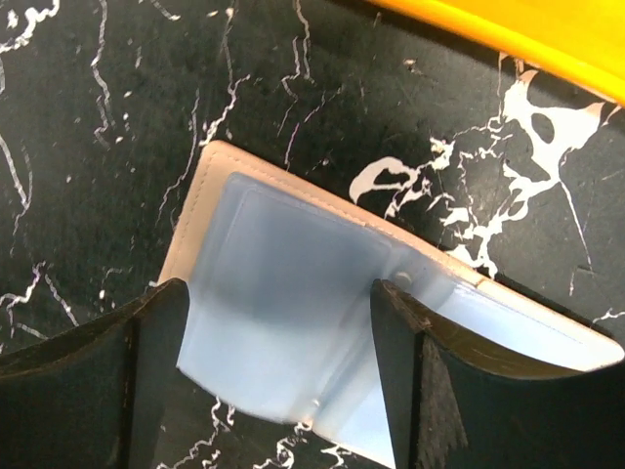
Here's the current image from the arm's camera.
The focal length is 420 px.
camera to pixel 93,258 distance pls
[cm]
17.3

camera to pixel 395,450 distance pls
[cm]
11.8

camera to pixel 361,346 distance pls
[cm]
16.7

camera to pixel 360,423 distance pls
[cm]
18.7

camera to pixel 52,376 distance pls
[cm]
6.6

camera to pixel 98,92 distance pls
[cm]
14.1

